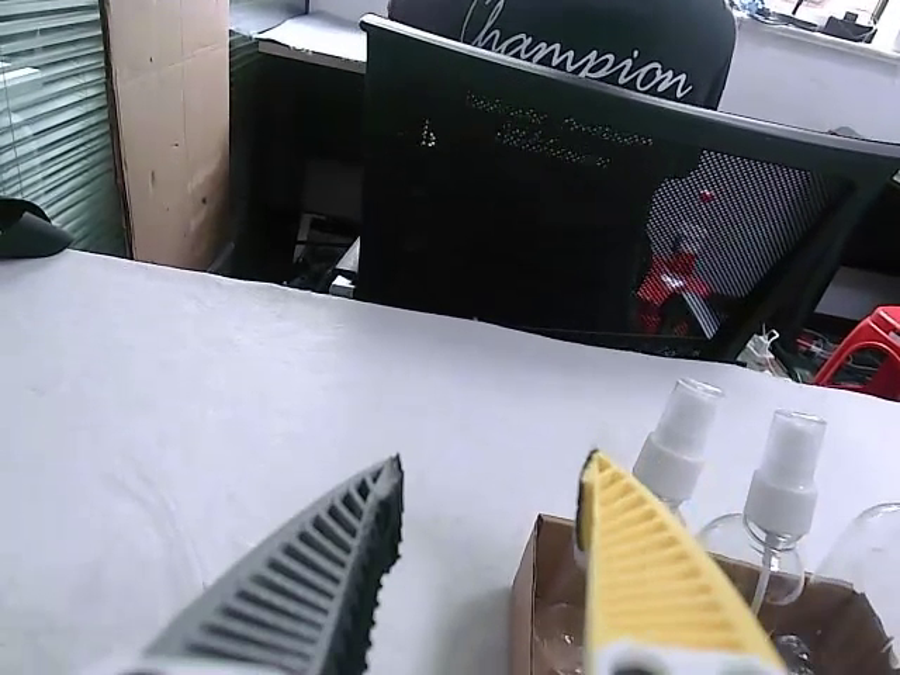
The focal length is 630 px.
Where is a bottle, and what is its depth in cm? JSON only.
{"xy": [670, 460], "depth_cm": 22.7}
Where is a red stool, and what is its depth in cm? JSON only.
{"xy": [876, 331], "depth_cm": 180.8}
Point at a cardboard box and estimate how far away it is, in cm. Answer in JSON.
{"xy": [836, 619], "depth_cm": 29.1}
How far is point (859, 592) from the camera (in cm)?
28.3
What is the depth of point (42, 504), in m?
0.311
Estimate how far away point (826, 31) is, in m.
2.222
